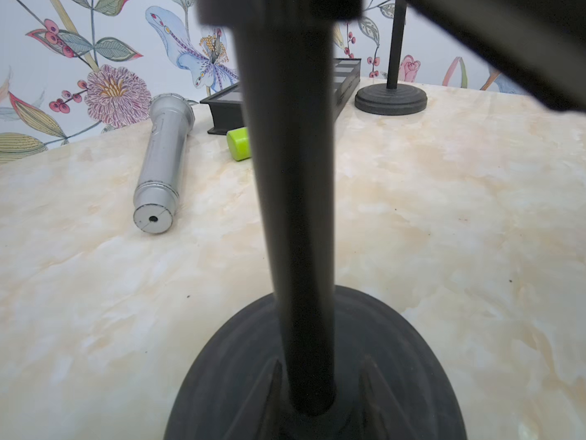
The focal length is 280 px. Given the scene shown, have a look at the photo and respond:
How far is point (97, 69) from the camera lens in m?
0.425

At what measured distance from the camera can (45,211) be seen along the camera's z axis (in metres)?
0.266

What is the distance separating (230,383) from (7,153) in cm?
44.6

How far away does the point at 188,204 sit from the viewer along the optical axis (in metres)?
0.253

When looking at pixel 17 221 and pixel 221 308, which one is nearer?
pixel 221 308

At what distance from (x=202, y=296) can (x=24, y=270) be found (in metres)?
0.132

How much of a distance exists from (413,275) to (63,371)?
19.2 centimetres

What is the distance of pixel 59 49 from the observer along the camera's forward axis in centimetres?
38.7

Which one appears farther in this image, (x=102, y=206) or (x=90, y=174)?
(x=90, y=174)

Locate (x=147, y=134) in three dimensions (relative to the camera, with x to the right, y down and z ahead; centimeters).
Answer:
(-20.1, -11.2, 41.2)

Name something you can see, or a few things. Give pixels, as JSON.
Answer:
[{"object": "pole", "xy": [293, 192]}]

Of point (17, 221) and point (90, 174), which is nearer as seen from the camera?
point (17, 221)

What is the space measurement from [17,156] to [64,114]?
0.073m

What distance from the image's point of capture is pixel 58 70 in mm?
393

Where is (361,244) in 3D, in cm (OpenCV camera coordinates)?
(4.9, 1.6, 19.4)

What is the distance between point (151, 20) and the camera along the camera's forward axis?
0.456 m

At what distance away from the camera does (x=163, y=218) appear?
216 millimetres

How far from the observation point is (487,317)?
0.142 m
